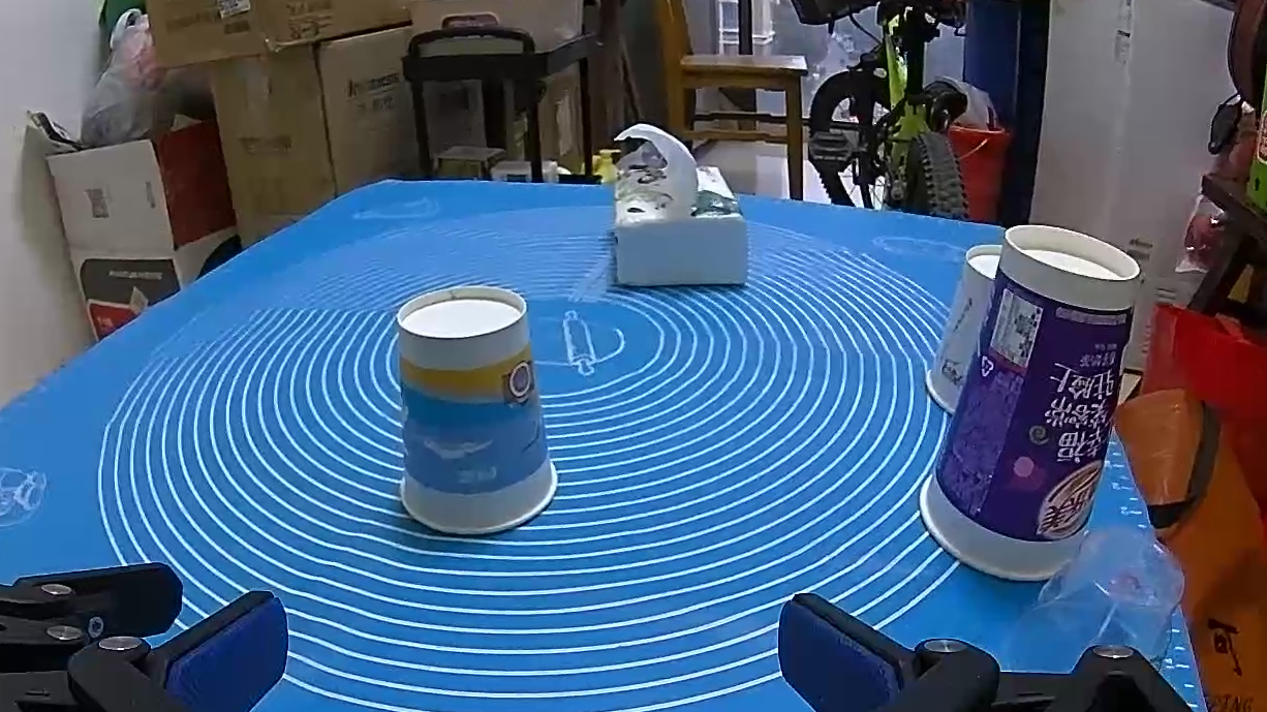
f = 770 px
As the camera sees it, how much left or right, up or down, and forward or back does the tissue box at (663, 248) need to travel to get to the paper cup at (481, 472)? Report lengths in meters.

Left 0.10 m, then down 0.13 m, then back 0.20 m

Locate the white cup at (946, 374) first; is the tissue box at (663, 248) on its left or right side in the image?

Left

Hey, in this wrist-cam shot, is the tissue box at (663, 248) down or up from the white cup at (946, 374)?

Up

The gripper's maximum opening is 0.03 m. Is the paper cup at (481, 472) narrow enough to go between the fingers? Answer yes or no.

No

